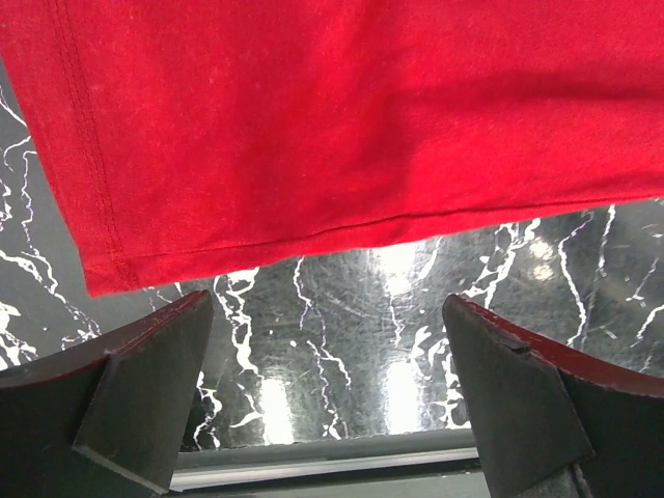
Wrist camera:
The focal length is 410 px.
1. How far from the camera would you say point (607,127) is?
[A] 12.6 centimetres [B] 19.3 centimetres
B
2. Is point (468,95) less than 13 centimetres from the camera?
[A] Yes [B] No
B
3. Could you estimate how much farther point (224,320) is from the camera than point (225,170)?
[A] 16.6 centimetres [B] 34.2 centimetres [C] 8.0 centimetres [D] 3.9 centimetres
D
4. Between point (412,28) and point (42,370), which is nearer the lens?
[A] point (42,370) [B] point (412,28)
A
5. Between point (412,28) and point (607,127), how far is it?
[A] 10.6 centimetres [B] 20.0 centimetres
A
